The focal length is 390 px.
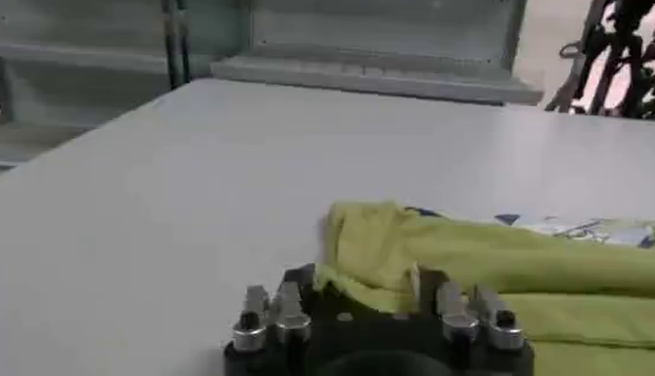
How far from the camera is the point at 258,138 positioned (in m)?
0.43

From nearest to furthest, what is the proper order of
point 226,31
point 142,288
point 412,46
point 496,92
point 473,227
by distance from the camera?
1. point 142,288
2. point 473,227
3. point 496,92
4. point 226,31
5. point 412,46

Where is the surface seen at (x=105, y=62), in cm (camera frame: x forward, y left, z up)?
(107.6, 60.9, 34.4)

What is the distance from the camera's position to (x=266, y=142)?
0.42m

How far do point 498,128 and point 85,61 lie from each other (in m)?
1.10

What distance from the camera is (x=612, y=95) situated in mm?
1121

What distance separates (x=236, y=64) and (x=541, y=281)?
1.03 metres

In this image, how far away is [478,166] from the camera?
39.0 cm

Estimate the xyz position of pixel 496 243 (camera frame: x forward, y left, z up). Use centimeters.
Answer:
(25.0, -11.1, -3.7)

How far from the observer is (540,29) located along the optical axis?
1264mm

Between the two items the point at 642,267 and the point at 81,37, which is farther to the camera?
the point at 81,37

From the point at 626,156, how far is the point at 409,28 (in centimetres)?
99.4

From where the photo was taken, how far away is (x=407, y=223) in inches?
10.41

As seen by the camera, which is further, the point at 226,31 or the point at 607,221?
the point at 226,31

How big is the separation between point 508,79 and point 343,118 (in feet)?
2.73

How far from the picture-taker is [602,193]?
35.0 centimetres

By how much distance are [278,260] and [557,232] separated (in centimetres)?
19.5

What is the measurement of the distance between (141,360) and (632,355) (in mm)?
229

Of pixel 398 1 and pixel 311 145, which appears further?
pixel 398 1

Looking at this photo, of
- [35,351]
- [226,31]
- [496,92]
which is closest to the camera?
[35,351]

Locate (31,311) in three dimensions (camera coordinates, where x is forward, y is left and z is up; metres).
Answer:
(0.196, 0.146, -0.061)

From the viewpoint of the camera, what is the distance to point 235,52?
124.2cm

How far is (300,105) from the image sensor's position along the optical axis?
1.796ft
